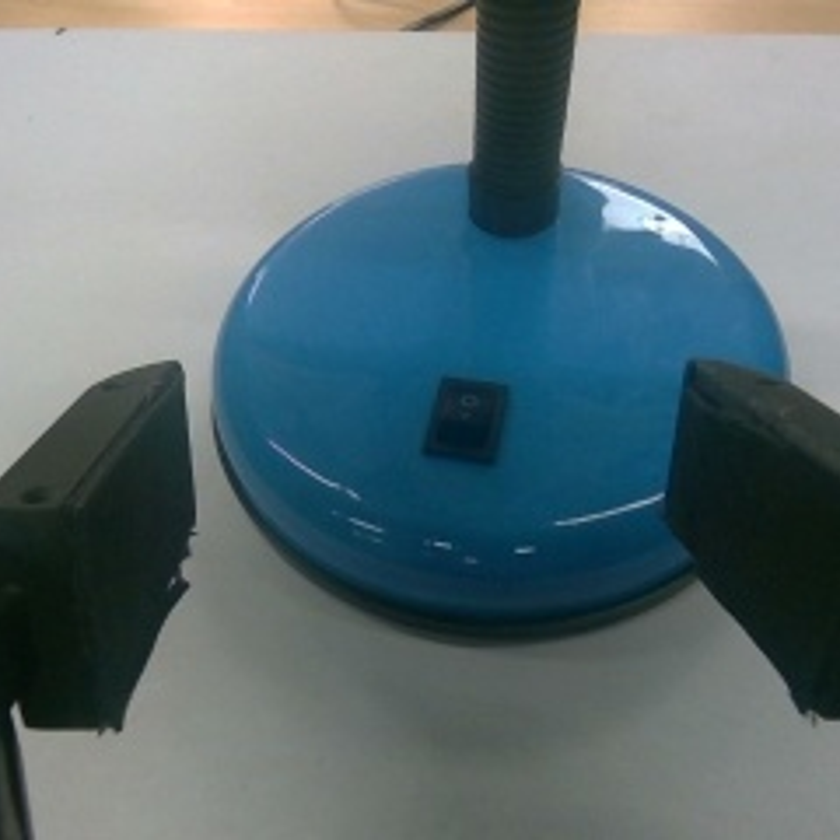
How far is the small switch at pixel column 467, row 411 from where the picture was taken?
It's 6 in away.
